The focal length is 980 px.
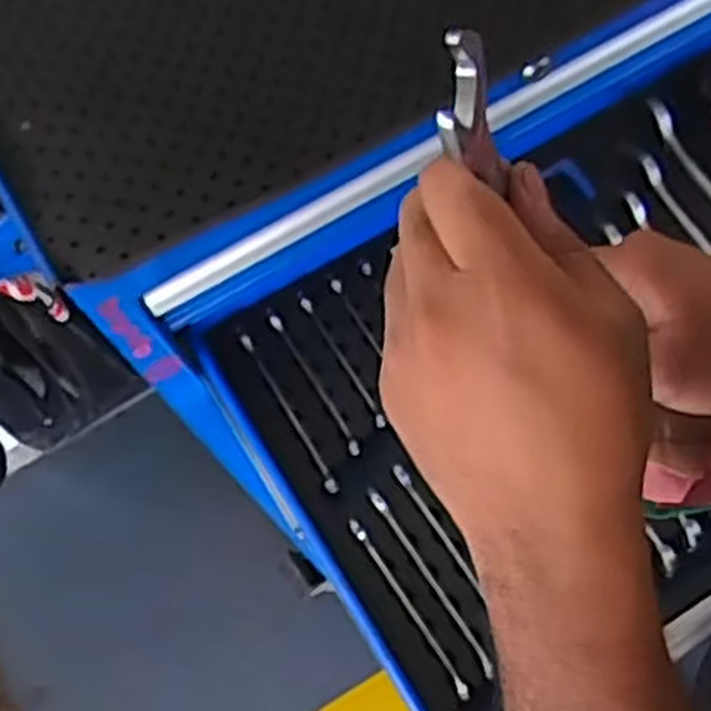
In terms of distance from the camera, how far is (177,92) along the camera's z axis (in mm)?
678

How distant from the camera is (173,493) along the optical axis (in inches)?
65.32

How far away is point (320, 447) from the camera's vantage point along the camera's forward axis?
73.3cm

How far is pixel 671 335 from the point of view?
0.391 meters

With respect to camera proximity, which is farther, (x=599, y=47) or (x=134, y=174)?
(x=599, y=47)

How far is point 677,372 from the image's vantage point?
39.2 centimetres

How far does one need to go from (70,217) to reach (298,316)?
192mm

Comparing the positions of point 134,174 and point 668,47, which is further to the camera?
point 668,47

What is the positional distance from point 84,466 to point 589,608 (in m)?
1.456

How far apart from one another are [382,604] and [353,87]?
34.1 cm

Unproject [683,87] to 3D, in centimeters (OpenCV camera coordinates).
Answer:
(28.5, -22.9, 83.9)

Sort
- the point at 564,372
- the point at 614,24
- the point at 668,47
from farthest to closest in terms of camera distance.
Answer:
the point at 668,47 > the point at 614,24 > the point at 564,372

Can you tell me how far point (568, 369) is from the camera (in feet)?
0.934

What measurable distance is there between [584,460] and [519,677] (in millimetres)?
76

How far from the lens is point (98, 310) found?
26.15 inches

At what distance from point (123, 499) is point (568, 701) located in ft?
4.701

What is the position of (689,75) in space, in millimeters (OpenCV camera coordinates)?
(289, -239, 838)

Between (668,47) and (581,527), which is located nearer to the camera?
(581,527)

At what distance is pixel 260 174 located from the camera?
0.637 m

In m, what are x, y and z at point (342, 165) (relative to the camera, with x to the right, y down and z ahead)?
(-0.004, -0.116, 0.644)

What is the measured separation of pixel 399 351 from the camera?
311 millimetres

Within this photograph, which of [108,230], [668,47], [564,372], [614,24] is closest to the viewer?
[564,372]

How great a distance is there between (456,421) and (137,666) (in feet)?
4.568
